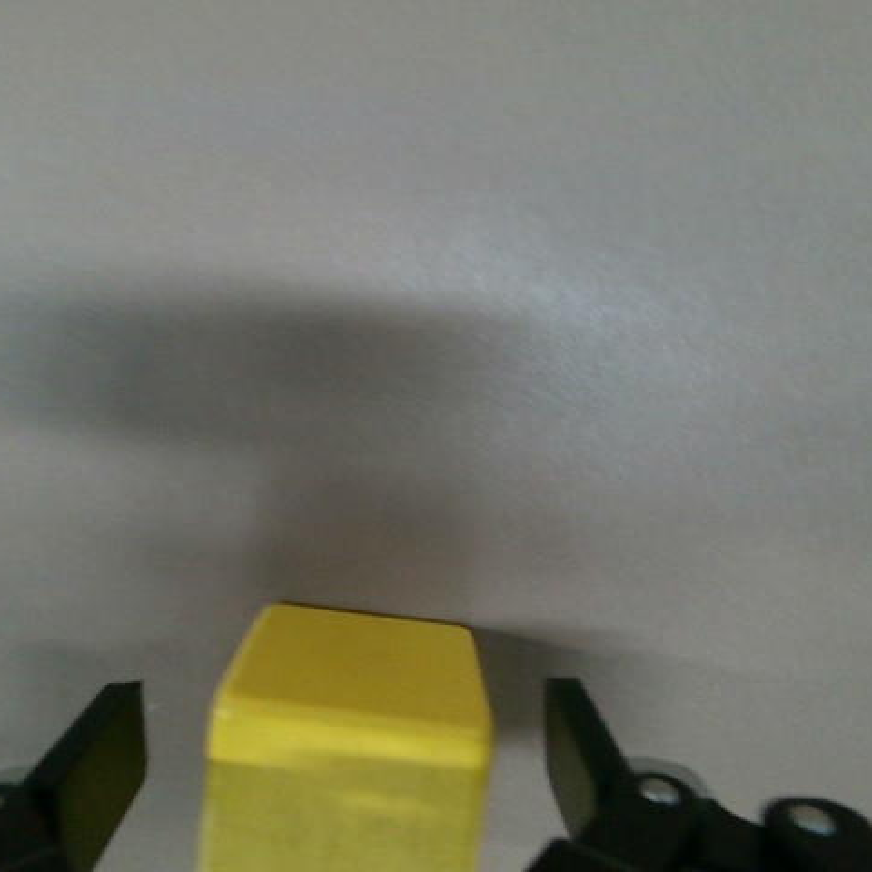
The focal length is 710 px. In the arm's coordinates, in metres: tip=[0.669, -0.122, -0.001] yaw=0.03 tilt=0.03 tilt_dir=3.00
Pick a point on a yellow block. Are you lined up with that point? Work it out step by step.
Yellow block: at (347, 753)
Going straight down, the gripper lands at: (345, 694)
Offset right in the image ≈ 0.003 m
Offset up in the image ≈ 0.009 m (as if seen from straight overhead; perspective puts the point's pixel below the landing spot)
Image right, in the arm's axes = (cos(yaw), sin(yaw)) = (cos(0.03), sin(0.03)) = (1.000, 0.030)
Image up, in the arm's axes = (-sin(yaw), cos(yaw)) = (-0.030, 1.000)
Move = offset right × image right + offset up × image up = 0.003 × (1.000, 0.030) + 0.009 × (-0.030, 1.000) = (0.003, 0.009) m
New position = tip + move = (0.669, -0.122) + (0.003, 0.009) = (0.672, -0.113) m
Distance to move = √(0.003² + 0.009²) = 0.009 m
Lined up (within 0.02 m)? 0.009 < 0.02, so yes
